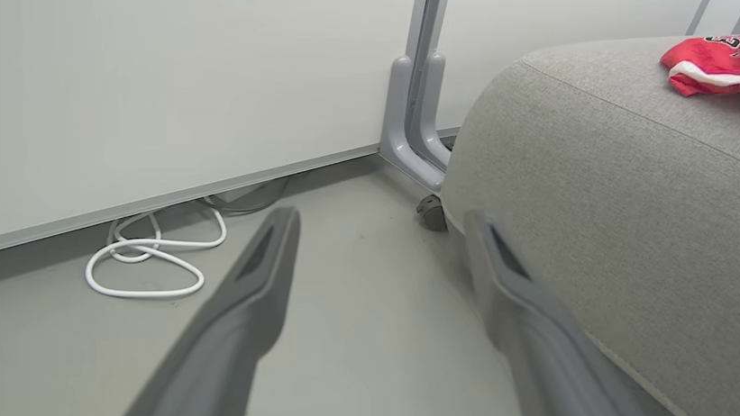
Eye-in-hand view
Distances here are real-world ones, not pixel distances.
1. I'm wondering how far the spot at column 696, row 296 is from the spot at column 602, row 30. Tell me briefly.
The distance is about 0.897 m.
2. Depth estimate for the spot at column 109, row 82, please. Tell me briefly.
Around 0.497 m.
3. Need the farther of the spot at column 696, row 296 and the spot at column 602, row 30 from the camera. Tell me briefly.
That would be the spot at column 602, row 30.
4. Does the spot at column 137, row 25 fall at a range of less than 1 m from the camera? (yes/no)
Yes.
